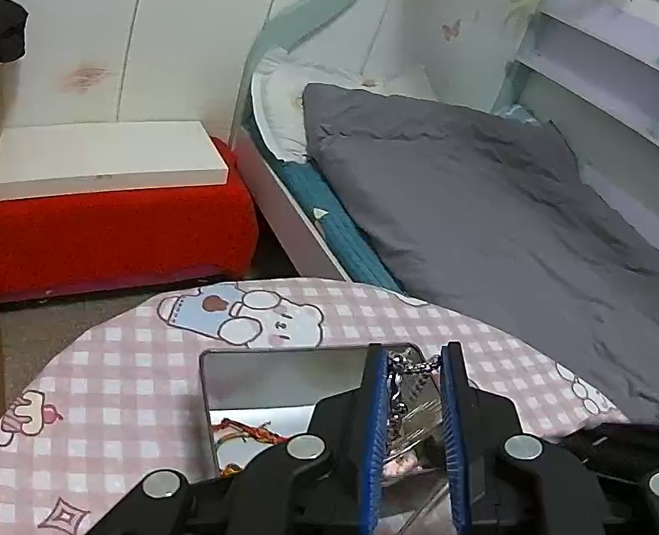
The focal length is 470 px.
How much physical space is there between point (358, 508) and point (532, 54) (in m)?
2.059

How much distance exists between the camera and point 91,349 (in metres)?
0.307

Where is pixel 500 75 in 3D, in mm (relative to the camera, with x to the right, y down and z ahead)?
(705, -816, 1784)

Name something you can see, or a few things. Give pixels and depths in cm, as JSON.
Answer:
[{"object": "pink checked cloth", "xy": [107, 418], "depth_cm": 27.0}, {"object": "grey duvet", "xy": [488, 228], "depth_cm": 104.6}, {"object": "tin", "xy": [274, 357], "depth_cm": 27.7}, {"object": "red bench", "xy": [107, 235], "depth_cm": 105.6}]

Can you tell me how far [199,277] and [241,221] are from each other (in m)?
0.209

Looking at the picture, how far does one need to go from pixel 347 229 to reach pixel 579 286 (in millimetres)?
531

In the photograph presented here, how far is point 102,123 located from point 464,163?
1.057 m

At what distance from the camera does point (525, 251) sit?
1.008m

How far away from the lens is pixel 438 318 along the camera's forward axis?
441 mm

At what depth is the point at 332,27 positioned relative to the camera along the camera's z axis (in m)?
1.342

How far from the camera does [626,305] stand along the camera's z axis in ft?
2.993

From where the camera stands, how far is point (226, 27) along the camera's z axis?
1.207m

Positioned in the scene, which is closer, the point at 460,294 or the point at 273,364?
the point at 273,364

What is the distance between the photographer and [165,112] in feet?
4.249

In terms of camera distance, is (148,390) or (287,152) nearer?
(148,390)

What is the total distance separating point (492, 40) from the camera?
163.1 centimetres

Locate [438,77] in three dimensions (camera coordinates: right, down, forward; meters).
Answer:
(0.399, -0.722, 1.651)

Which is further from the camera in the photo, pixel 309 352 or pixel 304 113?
pixel 304 113
